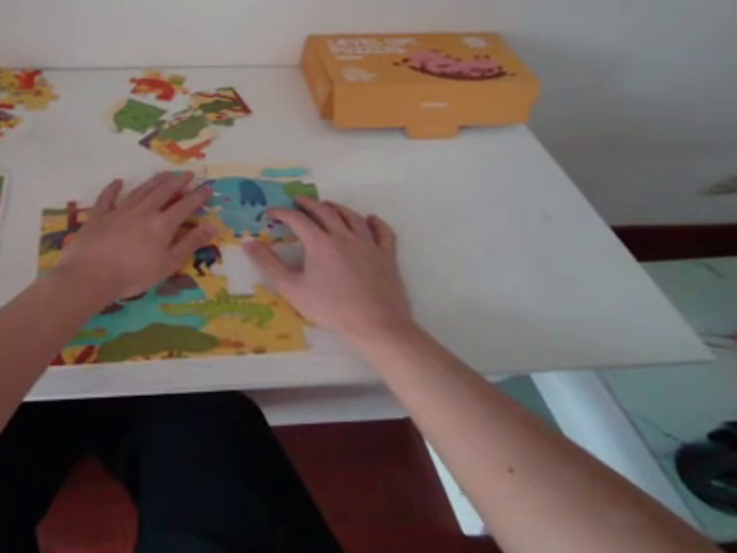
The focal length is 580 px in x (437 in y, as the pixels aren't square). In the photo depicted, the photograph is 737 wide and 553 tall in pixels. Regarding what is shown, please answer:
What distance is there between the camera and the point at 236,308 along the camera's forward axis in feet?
1.624

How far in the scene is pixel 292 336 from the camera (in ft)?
1.630

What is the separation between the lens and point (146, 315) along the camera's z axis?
0.469m

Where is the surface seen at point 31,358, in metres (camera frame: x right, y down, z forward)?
(-0.199, 0.072, 0.353)

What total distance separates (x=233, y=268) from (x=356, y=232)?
0.359ft

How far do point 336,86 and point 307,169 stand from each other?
0.398 feet

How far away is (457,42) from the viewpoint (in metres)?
0.670

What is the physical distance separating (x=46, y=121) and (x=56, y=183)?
109 millimetres

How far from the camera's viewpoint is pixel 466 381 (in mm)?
443

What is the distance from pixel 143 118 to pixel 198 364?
1.065 ft

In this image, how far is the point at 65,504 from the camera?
1.042 meters

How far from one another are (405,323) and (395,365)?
0.040 m

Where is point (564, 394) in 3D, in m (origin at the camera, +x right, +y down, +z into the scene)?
(0.207, 0.162, 0.887)

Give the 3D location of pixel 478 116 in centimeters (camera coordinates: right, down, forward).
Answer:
(12.3, -22.4, 66.2)

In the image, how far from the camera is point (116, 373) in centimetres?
44.3

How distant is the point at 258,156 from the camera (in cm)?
57.6

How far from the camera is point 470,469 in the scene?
16.21 inches
